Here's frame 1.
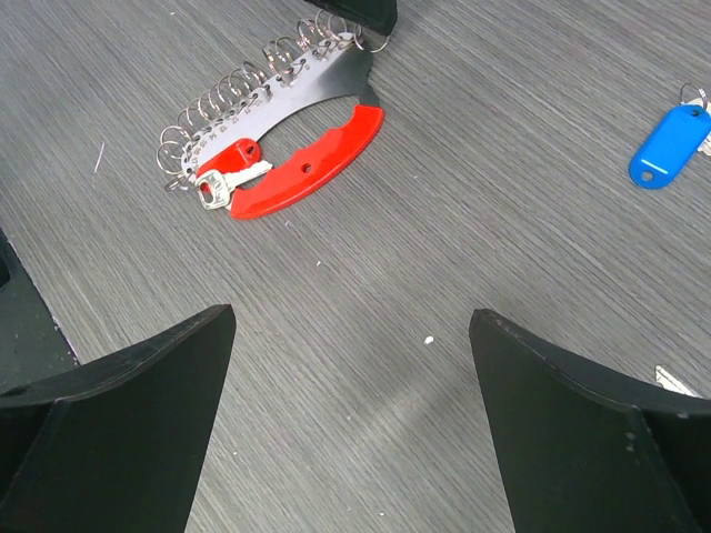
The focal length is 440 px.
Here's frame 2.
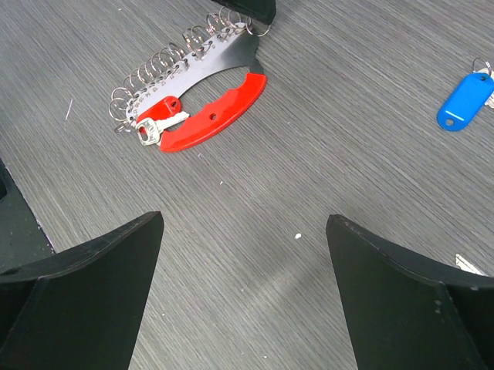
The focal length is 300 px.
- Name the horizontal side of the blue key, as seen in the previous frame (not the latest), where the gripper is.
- left
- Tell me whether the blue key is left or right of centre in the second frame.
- right
